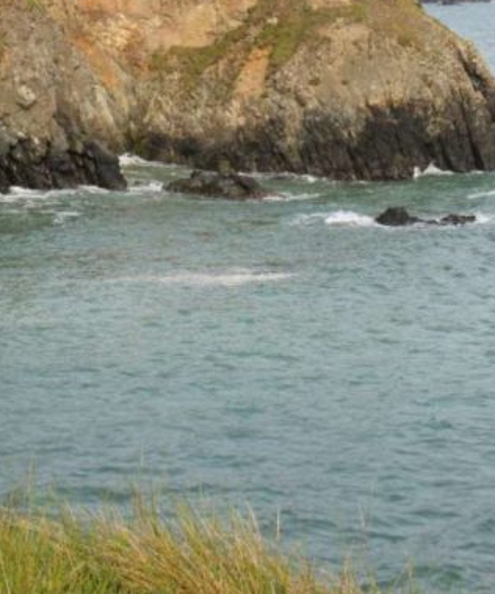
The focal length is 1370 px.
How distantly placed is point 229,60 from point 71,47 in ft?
24.8

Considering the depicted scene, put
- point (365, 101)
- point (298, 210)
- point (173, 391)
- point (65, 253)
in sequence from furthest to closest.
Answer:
point (365, 101) > point (298, 210) > point (65, 253) > point (173, 391)

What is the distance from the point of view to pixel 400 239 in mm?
43249

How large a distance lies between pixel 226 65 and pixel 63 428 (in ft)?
129

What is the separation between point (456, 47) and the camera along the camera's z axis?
196 feet

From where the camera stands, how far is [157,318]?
30.9m

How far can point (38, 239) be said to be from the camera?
40.5m

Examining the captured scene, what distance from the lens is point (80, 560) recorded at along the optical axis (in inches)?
410

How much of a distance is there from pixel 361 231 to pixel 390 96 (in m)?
14.5

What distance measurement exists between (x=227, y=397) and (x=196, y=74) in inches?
1462

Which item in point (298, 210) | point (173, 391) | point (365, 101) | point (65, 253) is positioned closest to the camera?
point (173, 391)

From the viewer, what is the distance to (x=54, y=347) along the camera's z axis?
92.0ft

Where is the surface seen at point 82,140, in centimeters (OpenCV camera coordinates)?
(-646, -612, 5323)

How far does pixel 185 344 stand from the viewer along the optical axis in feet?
94.0

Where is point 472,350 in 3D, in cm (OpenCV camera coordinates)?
(481, 113, 2953)

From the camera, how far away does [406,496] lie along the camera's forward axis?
66.1 feet

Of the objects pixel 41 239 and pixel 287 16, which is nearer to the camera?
pixel 41 239

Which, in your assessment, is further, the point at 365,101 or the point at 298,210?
the point at 365,101

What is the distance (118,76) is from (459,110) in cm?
1495

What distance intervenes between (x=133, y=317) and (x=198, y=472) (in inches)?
423

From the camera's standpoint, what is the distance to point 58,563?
32.3ft

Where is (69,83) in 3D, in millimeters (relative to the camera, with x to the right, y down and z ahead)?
(-7183, -8607, 54935)

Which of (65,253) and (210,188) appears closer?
(65,253)
